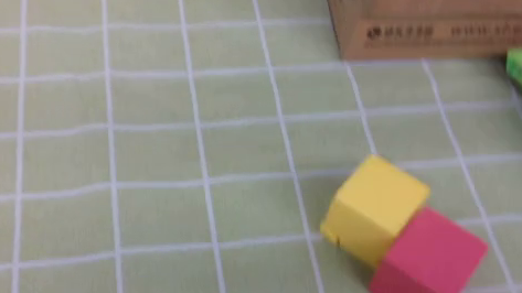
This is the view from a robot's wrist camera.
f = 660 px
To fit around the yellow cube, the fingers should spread two inches.
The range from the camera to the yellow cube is twelve inches.
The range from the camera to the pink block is twelve inches.
